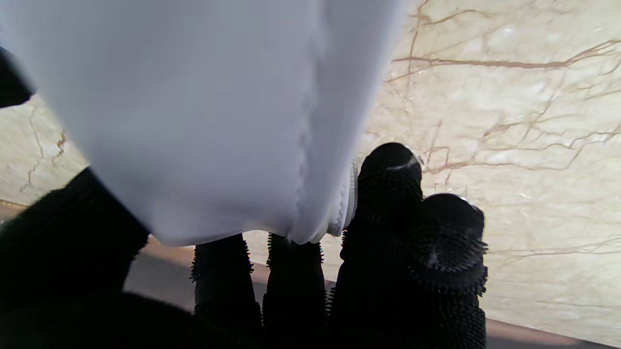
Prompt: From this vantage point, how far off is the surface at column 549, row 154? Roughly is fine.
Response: 7 inches

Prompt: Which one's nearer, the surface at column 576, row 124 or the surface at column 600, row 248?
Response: the surface at column 576, row 124

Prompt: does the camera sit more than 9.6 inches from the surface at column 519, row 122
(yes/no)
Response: no

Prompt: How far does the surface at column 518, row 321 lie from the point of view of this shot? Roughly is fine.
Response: 16 inches

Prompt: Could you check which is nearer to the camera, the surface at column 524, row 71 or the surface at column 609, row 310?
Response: the surface at column 524, row 71

